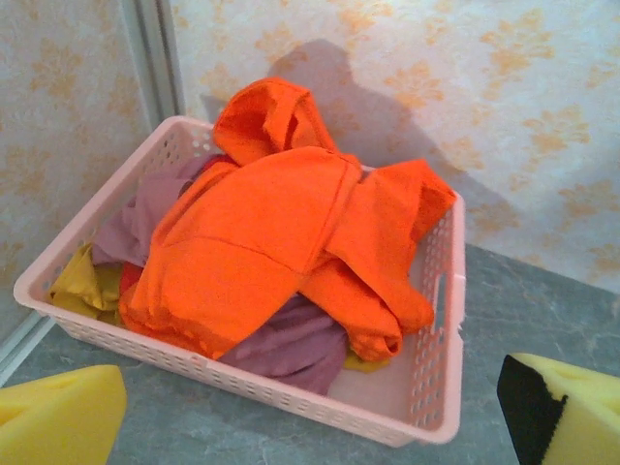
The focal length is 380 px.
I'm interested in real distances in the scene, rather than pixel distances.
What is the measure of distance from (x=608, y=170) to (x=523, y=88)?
0.122 metres

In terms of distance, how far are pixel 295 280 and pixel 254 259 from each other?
34mm

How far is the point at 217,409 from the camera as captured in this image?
0.323 metres

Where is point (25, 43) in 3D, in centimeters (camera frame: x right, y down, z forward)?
(-22.5, -15.3, 30.4)

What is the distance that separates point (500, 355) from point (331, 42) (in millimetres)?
357

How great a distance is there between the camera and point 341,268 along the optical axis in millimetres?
304

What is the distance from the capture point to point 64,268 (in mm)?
313

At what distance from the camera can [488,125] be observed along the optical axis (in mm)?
381

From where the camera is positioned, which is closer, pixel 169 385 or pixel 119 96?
pixel 169 385

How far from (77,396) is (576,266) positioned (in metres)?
0.534

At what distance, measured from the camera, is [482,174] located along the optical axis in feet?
1.379

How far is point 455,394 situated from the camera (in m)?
0.270

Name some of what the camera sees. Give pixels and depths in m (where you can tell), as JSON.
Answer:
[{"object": "yellow shirt", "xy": [82, 281], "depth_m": 0.313}, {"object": "mauve shirt", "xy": [291, 341], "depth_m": 0.301}, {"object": "basket", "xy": [438, 321]}, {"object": "orange t-shirt", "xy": [281, 232], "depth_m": 0.275}]

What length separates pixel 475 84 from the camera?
0.358 metres

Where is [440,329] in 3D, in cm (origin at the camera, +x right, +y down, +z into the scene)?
(11.3, 8.0, 31.7)

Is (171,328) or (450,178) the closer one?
(171,328)

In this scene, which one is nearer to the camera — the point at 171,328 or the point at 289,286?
the point at 289,286

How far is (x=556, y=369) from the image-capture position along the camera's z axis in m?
0.080
